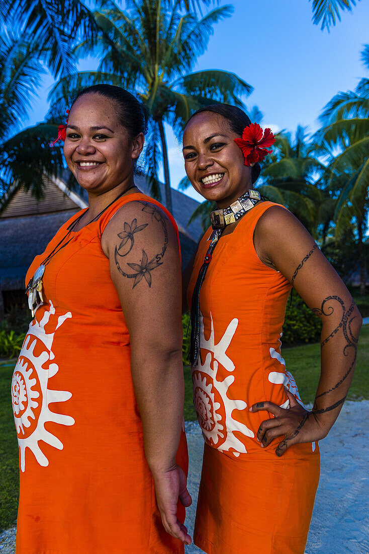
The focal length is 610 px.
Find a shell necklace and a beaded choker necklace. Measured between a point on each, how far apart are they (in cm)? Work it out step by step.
Shell necklace: pixel (39, 271), depth ≈ 117.9 cm
Beaded choker necklace: pixel (216, 233), depth ≈ 134.5 cm
Gap across the image ≈ 36.0 cm
Depth gap = 134.5 − 117.9 = 16.6 cm
Distance = √(gap across the image² + depth gap²) = √(36.0² + 16.6²) = 39.6 cm
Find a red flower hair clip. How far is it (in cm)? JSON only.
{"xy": [255, 143], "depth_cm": 133.8}
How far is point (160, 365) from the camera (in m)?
1.040
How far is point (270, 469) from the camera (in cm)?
117.4
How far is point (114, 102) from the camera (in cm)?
118.0
